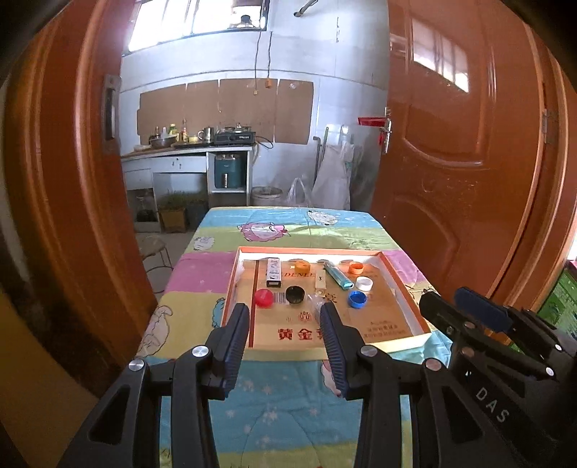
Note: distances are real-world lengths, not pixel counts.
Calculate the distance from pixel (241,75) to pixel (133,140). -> approx. 131 cm
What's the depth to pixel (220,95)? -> approx. 164 cm
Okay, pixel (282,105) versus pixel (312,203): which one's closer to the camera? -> pixel (312,203)
